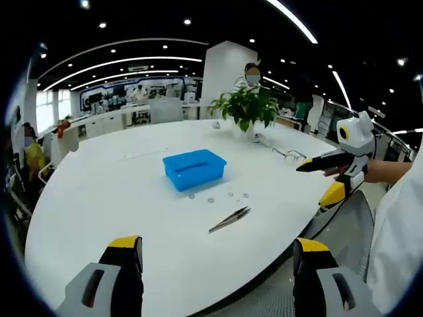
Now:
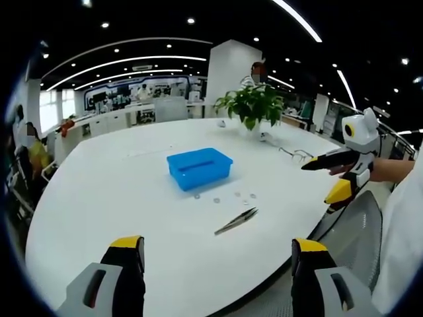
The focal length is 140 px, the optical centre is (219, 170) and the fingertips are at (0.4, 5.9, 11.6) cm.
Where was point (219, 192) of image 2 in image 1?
[213, 192]
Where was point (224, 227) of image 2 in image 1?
[217, 225]
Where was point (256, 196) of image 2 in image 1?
[249, 195]
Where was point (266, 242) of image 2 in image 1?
[258, 240]
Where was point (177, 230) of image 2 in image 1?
[173, 229]
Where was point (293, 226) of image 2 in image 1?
[285, 226]
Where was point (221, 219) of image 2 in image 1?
[215, 218]
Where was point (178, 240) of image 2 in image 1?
[174, 238]
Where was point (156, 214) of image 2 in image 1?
[153, 214]
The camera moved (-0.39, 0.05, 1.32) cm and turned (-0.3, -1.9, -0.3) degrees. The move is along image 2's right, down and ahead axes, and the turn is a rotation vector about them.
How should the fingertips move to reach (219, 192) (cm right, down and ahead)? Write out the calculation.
Match in image 1: (213, 192)
Lens distortion: small
Without the rotation = (213, 192) rotated by (0.3, 1.9, 0.3) degrees = (218, 191)
Disparity in x = 218 - 219 = -1 px, too small to triangulate
Depth ≈ 36.6 cm
Right of the camera = (x - centre x) × depth / focal length = (219 - 219) × 36.6 / 140 = 0.0 cm
Down from the camera = (y - centre y) × depth / focal length = (192 - 170) × 36.6 / 140 = 5.8 cm
Offset = (right, down, depth) - fingertips = (0.0, 5.8, 36.6) - (0.4, 5.9, 11.6) = (-0.4, -0.1, 25.0) cm
Between the fingers? no
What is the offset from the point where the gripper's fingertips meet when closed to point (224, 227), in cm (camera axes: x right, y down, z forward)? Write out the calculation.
Match in image 1: (217, 225)
Lens distortion: small
Without the rotation = (217, 225) rotated by (0.3, 1.9, 0.3) degrees = (221, 224)
Disparity in x = 221 - 224 = -3 px, too small to triangulate
Depth ≈ 27.0 cm
Right of the camera ≈ 1.0 cm
Down from the camera ≈ 11.6 cm
Offset = (right, down, depth) - fingertips = (1.0, 11.6, 27.0) - (0.4, 5.9, 11.6) = (0.6, 5.7, 15.4) cm
Between the fingers? no
